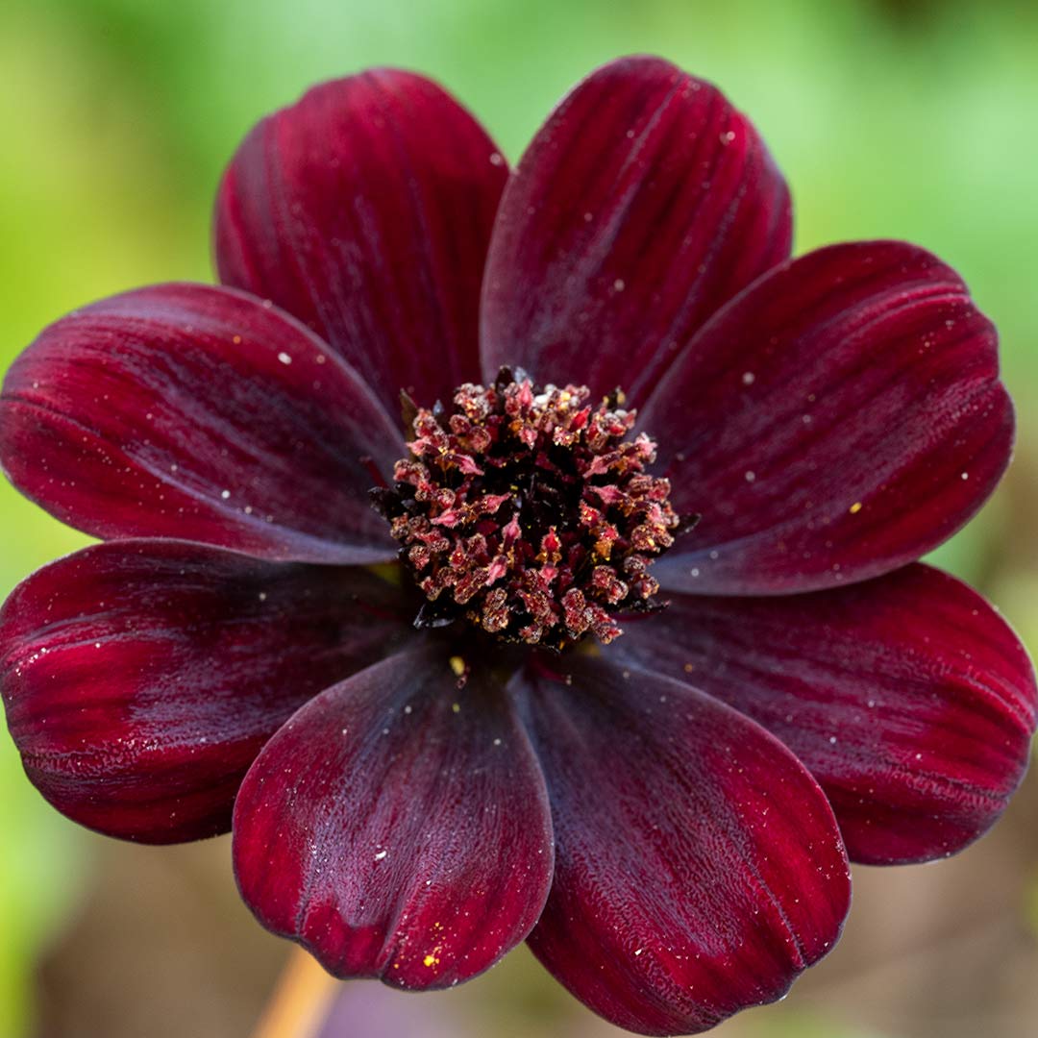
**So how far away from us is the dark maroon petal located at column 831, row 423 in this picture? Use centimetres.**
About 7.8 centimetres

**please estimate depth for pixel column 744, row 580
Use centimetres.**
About 7.8 centimetres

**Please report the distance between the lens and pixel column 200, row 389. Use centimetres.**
About 7.4 centimetres

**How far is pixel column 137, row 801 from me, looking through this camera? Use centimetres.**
About 6.8 centimetres

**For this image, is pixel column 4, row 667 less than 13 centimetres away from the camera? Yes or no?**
Yes

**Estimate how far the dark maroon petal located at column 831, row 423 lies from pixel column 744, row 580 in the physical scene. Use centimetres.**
About 0.7 centimetres

